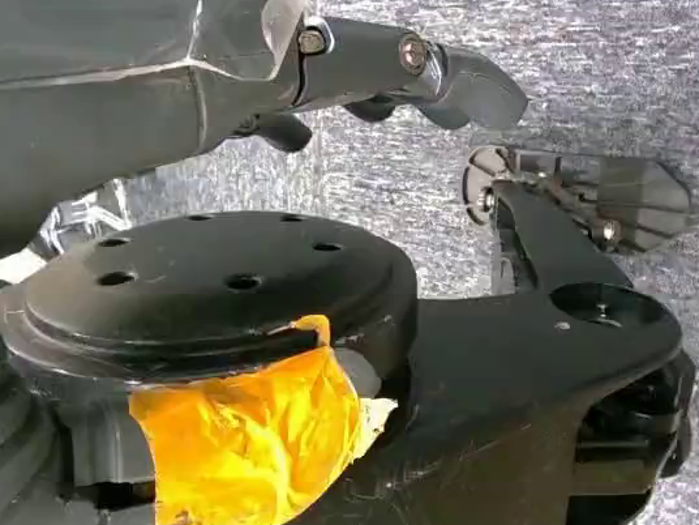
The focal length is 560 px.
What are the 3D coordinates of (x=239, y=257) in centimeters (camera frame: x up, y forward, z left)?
(0.1, 14.8, 2.9)

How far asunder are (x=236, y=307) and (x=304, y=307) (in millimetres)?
15

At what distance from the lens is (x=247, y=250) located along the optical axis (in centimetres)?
15.4

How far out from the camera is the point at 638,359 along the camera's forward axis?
7.50 inches

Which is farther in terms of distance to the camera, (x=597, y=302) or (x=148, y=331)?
(x=597, y=302)

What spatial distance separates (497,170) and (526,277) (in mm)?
323

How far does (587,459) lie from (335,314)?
11.9 cm

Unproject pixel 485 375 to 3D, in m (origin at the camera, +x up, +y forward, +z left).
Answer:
(-0.036, 0.175, -0.043)

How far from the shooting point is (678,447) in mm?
215

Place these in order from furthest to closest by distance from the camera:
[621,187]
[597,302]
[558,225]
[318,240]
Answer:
[621,187], [558,225], [597,302], [318,240]

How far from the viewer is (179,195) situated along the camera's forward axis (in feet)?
3.154

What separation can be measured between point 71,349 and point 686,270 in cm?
56.9

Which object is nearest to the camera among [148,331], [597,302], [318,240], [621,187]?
[148,331]

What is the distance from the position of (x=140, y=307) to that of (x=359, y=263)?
0.183 feet

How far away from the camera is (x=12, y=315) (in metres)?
0.138

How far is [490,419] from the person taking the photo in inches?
6.10

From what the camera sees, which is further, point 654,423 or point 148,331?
point 654,423

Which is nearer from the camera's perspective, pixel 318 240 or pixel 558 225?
pixel 318 240

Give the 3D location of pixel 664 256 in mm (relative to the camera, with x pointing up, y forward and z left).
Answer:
(6, 542, -317)

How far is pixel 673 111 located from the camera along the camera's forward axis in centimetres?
50.3

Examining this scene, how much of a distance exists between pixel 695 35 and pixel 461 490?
505 millimetres

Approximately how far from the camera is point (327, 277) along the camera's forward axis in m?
0.142

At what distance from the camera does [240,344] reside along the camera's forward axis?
0.392 feet
